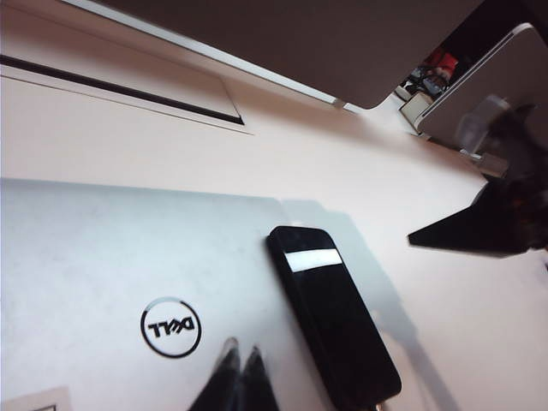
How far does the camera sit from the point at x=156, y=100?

about 42.6 centimetres

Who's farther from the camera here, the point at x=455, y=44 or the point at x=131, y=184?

the point at x=455, y=44

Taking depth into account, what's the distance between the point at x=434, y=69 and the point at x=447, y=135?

about 56.8 centimetres

